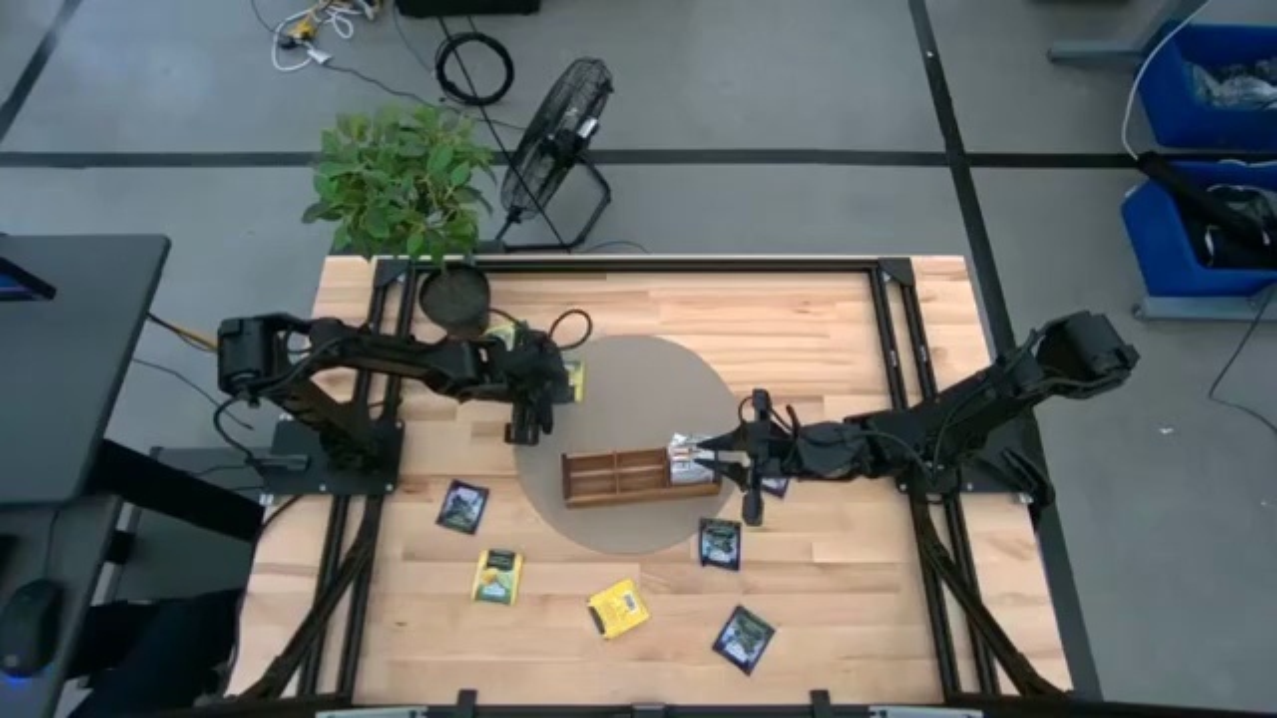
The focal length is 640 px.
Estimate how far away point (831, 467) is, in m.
0.736
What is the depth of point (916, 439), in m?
0.770
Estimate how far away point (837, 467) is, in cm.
73.5
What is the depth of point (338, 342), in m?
0.704
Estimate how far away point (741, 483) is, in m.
0.846
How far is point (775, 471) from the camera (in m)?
0.780
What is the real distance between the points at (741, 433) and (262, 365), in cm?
57.9
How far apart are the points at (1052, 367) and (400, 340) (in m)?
0.770
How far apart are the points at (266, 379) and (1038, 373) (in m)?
0.826
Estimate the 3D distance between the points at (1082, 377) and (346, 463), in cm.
95.5
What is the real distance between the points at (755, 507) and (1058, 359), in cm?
38.9
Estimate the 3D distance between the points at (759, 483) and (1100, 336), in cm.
42.1
